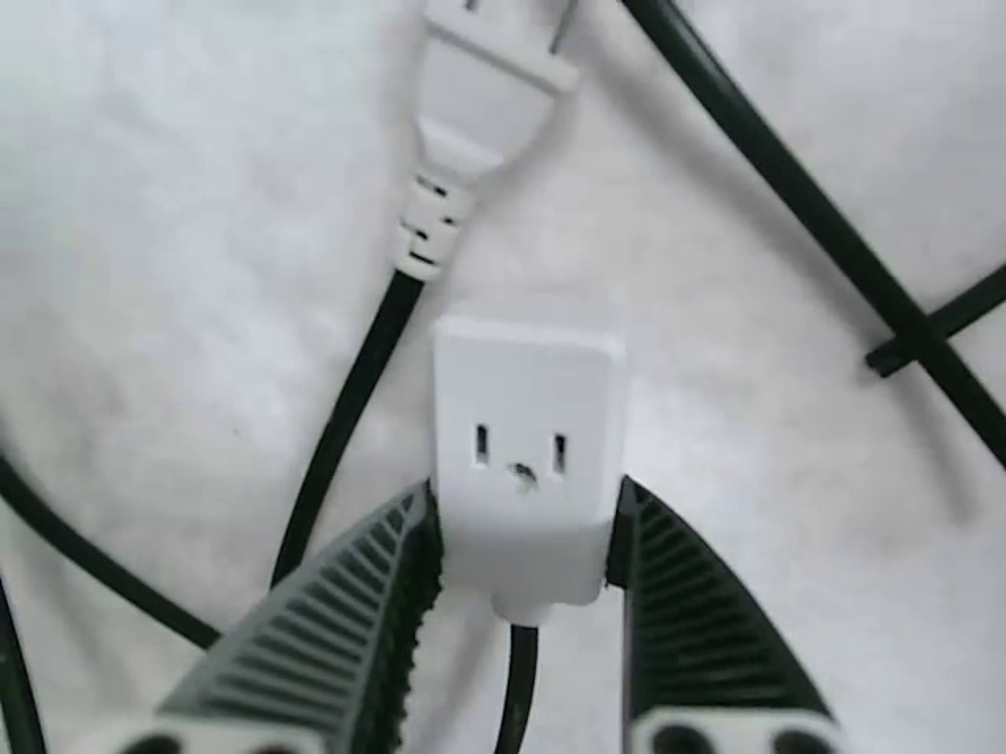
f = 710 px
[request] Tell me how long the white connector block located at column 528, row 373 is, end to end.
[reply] Around 53 mm, longest side.
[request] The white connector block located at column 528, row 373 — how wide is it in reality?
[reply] Close to 27 mm.
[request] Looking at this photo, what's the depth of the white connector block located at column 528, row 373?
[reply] Estimated at 98 mm.
